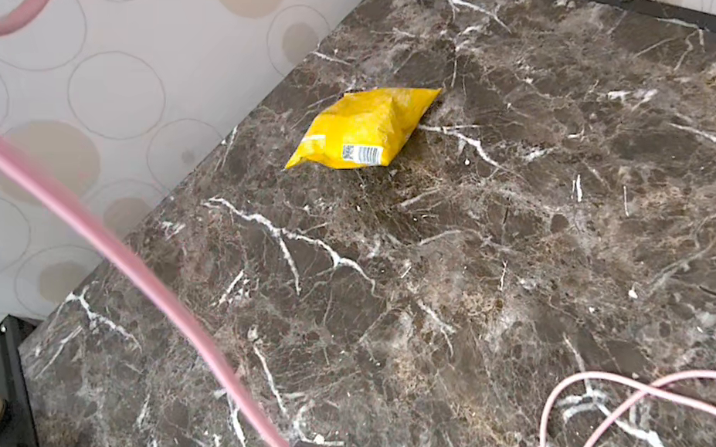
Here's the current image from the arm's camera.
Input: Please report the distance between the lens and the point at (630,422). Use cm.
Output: 30 cm or so.
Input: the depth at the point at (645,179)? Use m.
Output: I'd say 0.38 m.
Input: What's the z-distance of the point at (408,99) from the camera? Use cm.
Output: About 53 cm.
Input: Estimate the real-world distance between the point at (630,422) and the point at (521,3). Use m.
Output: Somewhere around 0.45 m.
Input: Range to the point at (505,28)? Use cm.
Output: About 57 cm from the camera.
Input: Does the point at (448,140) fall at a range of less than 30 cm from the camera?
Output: No
